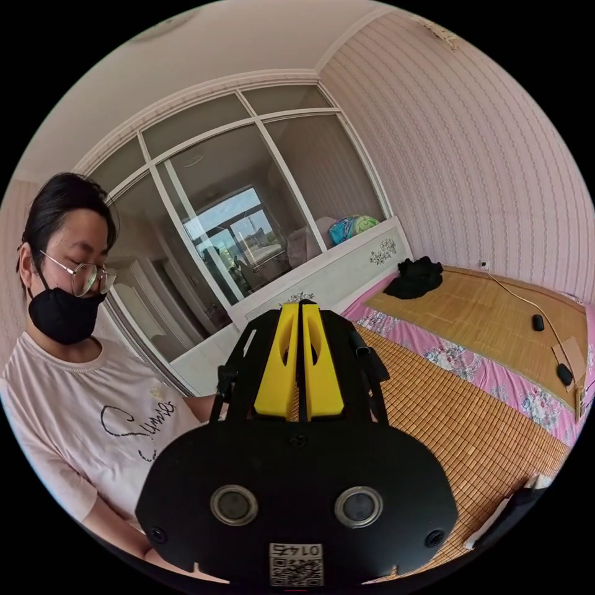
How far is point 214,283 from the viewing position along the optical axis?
1.142m

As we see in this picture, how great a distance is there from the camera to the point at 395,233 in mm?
1437

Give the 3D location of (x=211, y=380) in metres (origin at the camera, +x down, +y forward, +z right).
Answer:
(0.688, 1.366, -0.784)

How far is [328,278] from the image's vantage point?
1.313 m

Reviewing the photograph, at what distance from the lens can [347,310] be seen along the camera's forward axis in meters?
1.383

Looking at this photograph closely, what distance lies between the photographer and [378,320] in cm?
113.5

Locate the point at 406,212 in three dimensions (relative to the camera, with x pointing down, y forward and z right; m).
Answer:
(-0.855, 1.302, 1.014)

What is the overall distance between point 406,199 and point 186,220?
1847 mm

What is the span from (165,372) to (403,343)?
1898mm

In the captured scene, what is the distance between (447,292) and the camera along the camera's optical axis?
966mm

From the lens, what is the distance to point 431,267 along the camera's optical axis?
1.199 metres

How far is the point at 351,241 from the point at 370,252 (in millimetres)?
207

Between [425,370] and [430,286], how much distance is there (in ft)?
2.430

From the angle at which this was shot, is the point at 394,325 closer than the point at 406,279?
Yes

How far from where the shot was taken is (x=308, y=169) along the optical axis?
1.931 m

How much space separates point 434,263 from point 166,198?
2151 millimetres

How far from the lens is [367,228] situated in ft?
4.648

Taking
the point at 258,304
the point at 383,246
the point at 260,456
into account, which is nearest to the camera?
the point at 260,456

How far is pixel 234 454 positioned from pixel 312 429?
0.026 metres

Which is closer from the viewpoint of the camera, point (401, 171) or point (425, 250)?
point (401, 171)

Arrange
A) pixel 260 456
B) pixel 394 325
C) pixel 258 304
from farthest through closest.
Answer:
1. pixel 258 304
2. pixel 394 325
3. pixel 260 456

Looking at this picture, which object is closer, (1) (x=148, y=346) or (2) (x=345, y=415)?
(2) (x=345, y=415)

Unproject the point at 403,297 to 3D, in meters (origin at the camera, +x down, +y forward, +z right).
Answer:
(-0.051, 1.180, 0.803)
